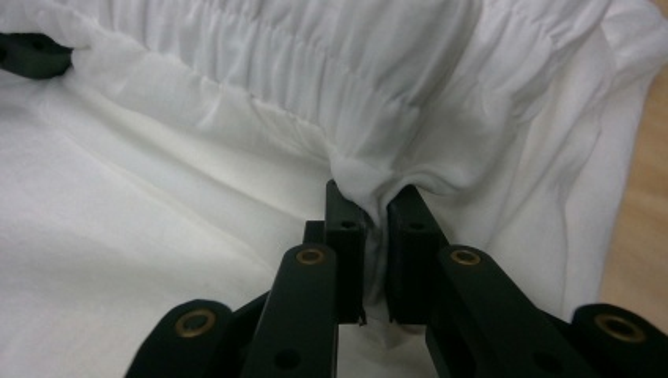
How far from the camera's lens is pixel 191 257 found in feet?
0.37

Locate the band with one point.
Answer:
(315,55)

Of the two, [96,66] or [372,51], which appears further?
[96,66]

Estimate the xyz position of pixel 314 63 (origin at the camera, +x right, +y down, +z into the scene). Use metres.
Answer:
(-0.006, -0.037, 0.100)

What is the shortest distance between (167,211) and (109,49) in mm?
73

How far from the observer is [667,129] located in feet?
0.40

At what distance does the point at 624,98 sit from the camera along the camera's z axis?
114 mm

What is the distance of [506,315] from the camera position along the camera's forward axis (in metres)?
0.05

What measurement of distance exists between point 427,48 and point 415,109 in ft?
0.05

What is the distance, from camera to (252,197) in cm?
11.7

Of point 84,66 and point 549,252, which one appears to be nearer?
point 549,252

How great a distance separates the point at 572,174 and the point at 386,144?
58mm

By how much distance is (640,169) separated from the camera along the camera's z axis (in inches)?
4.41

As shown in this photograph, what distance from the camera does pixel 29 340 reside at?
4.09 inches

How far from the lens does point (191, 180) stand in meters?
0.12

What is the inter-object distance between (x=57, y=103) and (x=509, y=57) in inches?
7.45

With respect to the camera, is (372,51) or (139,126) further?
(139,126)

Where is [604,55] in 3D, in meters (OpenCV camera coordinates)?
(0.094, -0.046, 0.118)
